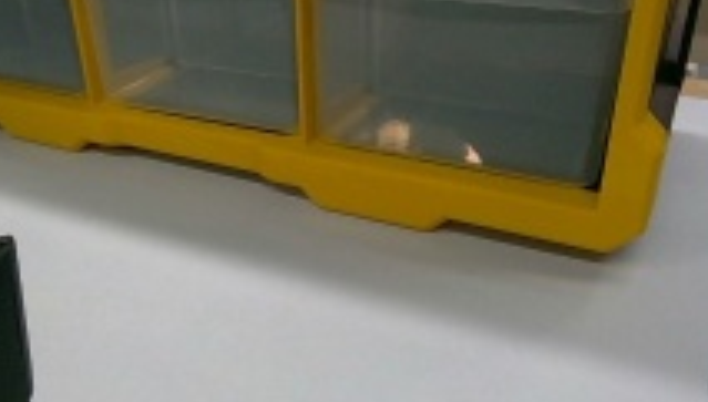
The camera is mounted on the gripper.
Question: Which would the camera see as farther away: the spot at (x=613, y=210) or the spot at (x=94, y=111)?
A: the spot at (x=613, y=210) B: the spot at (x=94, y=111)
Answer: B

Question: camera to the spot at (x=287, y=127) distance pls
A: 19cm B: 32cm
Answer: B

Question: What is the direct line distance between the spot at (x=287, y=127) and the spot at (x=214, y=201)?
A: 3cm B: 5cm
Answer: B

